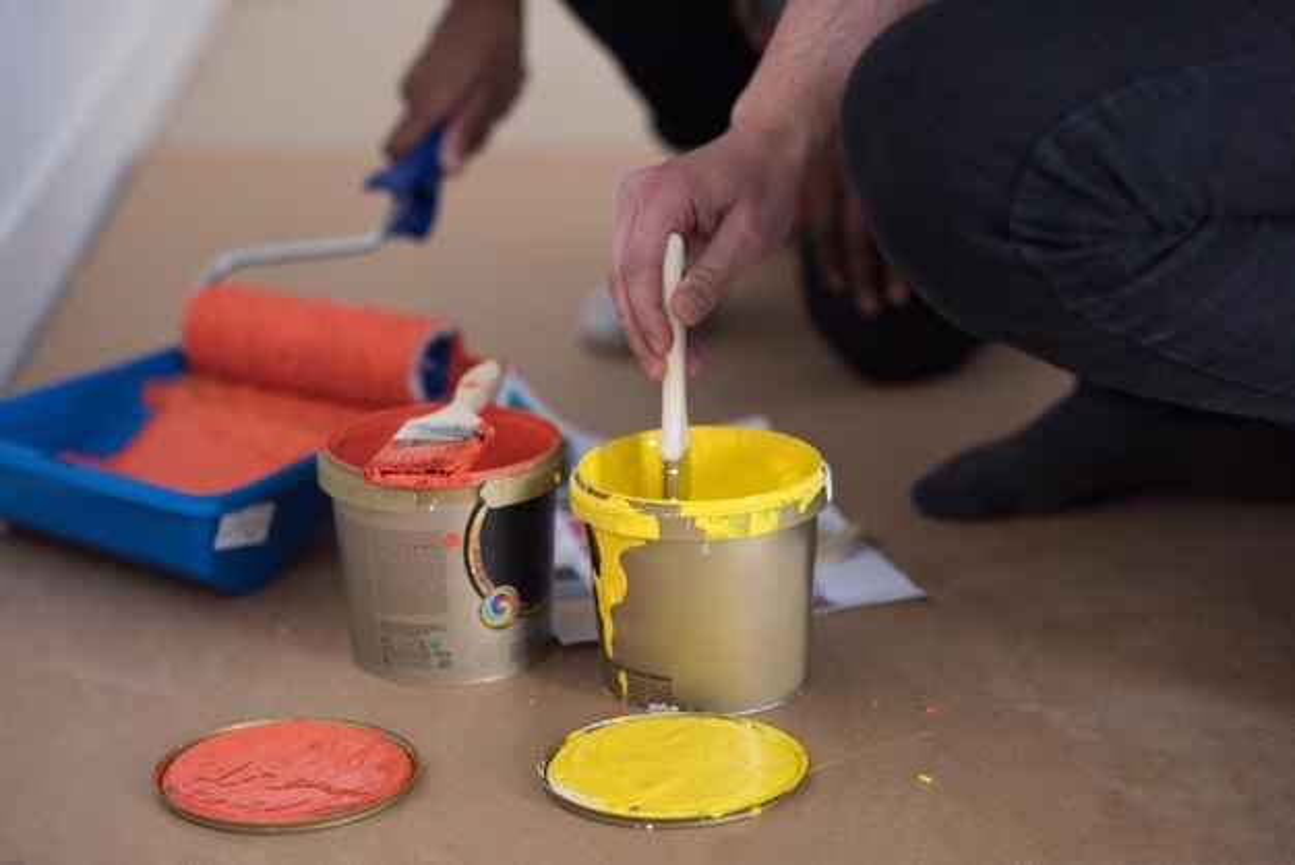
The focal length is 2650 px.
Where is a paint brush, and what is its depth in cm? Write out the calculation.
Pixel: (675, 383)
Opposite edges: (673, 234), (675, 499)
Apparent size = √((675 − 673)² + (499 − 234)²) = 265 px
True size ≈ 15.9 cm
Depth = focal length × true size / apparent size = 2650 × 15.9 / 265 = 159.0 cm
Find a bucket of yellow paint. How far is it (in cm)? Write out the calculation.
Pixel: (704, 568)
Opposite edges: (702, 710), (706, 427)
Apparent size = √((706 − 702)² + (710 − 427)²) = 283 px
True size ≈ 16.9 cm
Depth = focal length × true size / apparent size = 2650 × 16.9 / 283 = 158.3 cm
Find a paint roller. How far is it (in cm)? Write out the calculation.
Pixel: (329, 325)
Opposite edges: (195, 369), (435, 216)
Apparent size = √((435 − 195)² + (369 − 216)²) = 285 px
True size ≈ 21.3 cm
Depth = focal length × true size / apparent size = 2650 × 21.3 / 285 = 198.1 cm
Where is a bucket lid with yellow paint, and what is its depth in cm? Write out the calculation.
Pixel: (673, 768)
Opposite edges: (540, 772), (807, 764)
Apparent size = √((807 − 540)² + (772 − 764)²) = 267 px
True size ≈ 15.3 cm
Depth = focal length × true size / apparent size = 2650 × 15.3 / 267 = 151.9 cm
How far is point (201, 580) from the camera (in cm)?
178.9
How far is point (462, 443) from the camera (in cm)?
162.9
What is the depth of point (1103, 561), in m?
1.822
